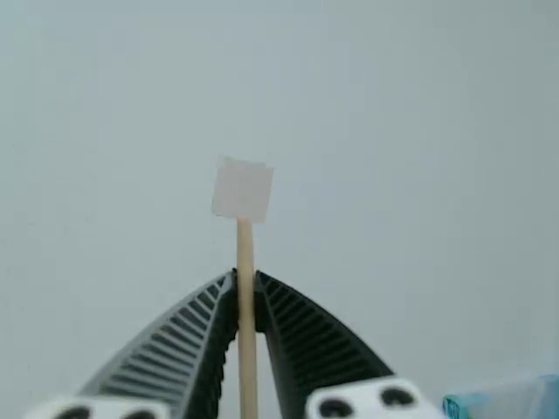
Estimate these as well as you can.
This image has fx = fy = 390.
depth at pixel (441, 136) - 0.445 m
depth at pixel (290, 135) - 0.392 m
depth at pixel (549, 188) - 0.494 m
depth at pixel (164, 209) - 0.355 m
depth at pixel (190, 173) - 0.360 m
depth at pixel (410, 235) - 0.447 m
